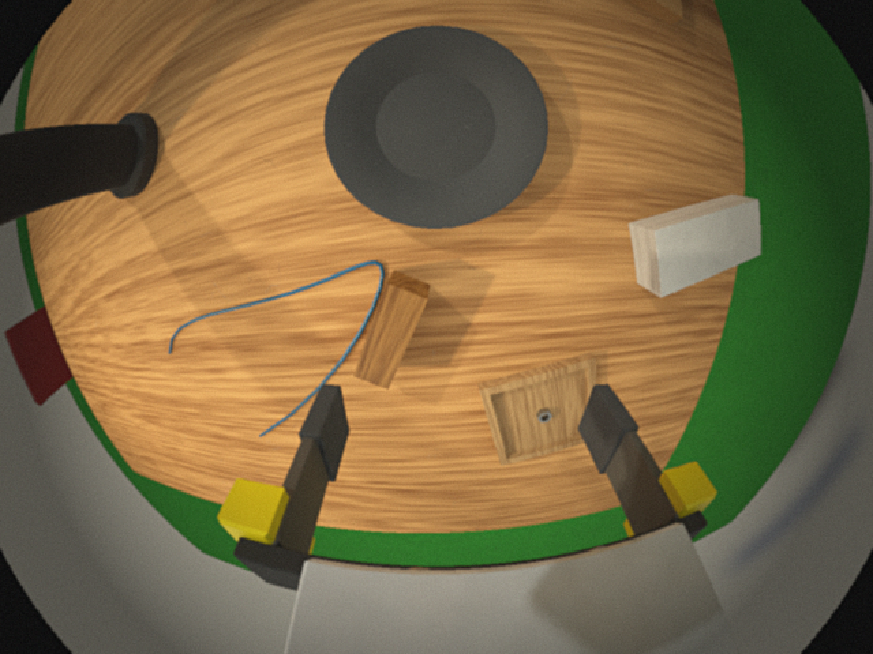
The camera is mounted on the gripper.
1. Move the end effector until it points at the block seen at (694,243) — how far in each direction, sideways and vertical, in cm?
right 18.1, then up 6.3
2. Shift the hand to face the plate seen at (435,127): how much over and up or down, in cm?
left 1.2, then up 12.2
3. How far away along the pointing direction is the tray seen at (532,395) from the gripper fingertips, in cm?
12.4
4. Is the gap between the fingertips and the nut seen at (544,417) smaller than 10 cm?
no
